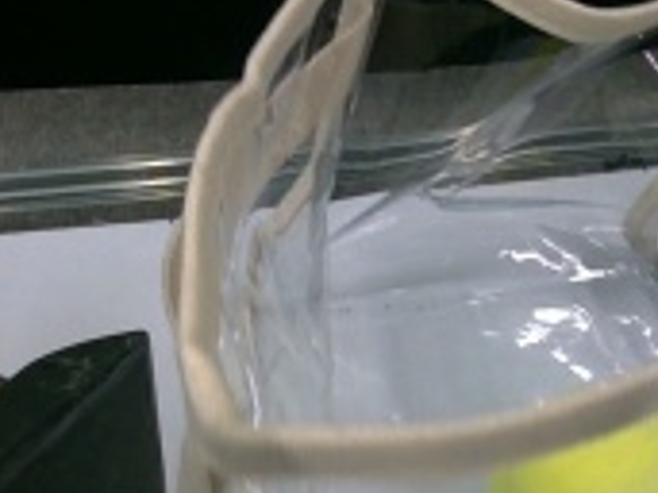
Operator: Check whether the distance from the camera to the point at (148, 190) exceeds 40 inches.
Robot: yes
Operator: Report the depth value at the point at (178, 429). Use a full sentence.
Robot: The camera sees the point at (178, 429) at a depth of 14.1 inches.
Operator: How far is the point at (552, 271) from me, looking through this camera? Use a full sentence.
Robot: From where the picture was taken, the point at (552, 271) is about 15.7 inches away.
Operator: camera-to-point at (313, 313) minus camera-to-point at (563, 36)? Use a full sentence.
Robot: Relative to the camera, the point at (313, 313) is deeper than the point at (563, 36) by 5.9 inches.
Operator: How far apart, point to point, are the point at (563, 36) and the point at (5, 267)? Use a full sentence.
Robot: A string stretched from the point at (563, 36) to the point at (5, 267) would measure 11.3 inches.
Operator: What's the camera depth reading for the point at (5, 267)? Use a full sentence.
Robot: From where the picture was taken, the point at (5, 267) is about 16.4 inches away.
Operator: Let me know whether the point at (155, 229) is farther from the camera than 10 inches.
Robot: yes
